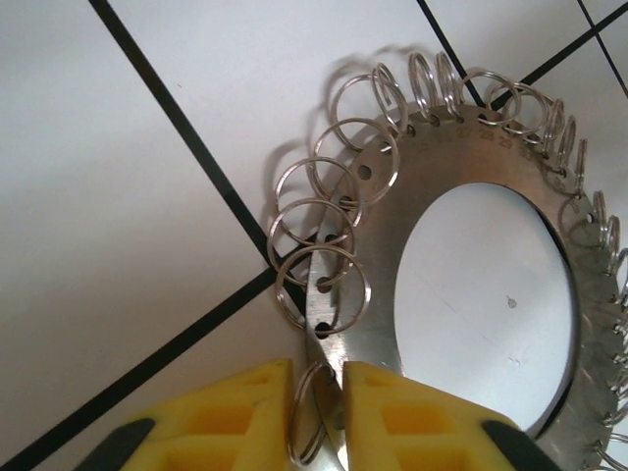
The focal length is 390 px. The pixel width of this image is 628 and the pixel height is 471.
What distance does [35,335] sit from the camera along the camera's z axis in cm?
7.6

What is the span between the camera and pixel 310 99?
0.366 ft

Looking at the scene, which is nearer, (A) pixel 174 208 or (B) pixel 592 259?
(A) pixel 174 208

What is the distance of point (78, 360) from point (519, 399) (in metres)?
0.131

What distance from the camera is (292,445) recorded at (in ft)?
0.307

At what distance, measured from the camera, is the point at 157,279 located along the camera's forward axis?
8.7cm

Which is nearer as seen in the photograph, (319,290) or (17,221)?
(17,221)

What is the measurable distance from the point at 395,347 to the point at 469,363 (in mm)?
30

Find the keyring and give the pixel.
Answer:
(461,265)

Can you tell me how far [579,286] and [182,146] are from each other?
0.153 meters

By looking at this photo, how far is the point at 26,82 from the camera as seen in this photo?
82 millimetres

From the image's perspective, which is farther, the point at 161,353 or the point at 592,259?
the point at 592,259

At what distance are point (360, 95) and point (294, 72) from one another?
2.2 centimetres

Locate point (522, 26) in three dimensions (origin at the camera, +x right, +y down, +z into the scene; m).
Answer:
(0.088, -0.088, 0.161)

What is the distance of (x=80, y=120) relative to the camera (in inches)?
3.37

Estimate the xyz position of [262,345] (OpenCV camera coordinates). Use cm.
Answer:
(-1.2, 2.7, 9.5)

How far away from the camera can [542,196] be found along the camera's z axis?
14.8cm

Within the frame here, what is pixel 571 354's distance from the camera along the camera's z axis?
0.144 m
